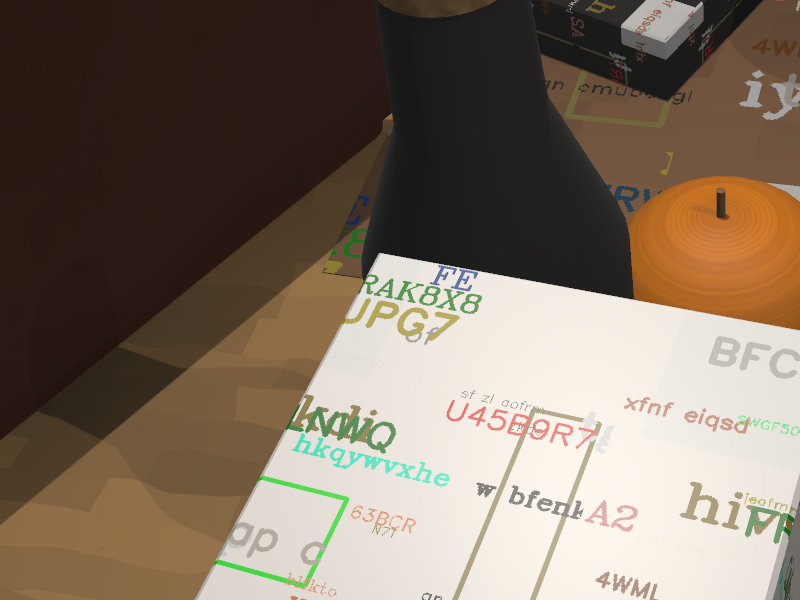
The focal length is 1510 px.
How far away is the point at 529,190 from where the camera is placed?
302 millimetres

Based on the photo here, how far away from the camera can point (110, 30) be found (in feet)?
1.349

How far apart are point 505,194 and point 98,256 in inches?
8.40

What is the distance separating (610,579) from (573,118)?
389 millimetres

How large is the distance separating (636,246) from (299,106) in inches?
5.41

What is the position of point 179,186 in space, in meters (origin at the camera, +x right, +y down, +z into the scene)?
(-0.071, -0.037, 0.489)

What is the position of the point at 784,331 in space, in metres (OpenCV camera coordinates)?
(0.054, 0.004, 0.214)

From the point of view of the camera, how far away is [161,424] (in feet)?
1.637

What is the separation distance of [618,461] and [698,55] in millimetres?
389

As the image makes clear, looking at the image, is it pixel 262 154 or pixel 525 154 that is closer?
pixel 525 154

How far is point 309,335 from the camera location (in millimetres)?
515

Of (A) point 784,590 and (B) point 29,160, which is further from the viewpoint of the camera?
(B) point 29,160

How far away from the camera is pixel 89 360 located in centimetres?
51.6

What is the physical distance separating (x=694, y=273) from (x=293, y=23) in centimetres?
15.2

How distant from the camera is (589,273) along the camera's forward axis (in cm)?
31.6

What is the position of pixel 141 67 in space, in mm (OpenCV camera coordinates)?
(-74, -67, 433)

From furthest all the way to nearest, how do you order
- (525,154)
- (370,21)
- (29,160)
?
(370,21), (29,160), (525,154)

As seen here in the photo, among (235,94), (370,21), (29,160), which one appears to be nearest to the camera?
(29,160)

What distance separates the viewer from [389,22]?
0.279 meters

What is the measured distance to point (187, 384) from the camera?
50.9 cm

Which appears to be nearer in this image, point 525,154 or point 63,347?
point 525,154

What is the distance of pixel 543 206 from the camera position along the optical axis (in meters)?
0.305

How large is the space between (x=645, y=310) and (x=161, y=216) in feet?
0.970
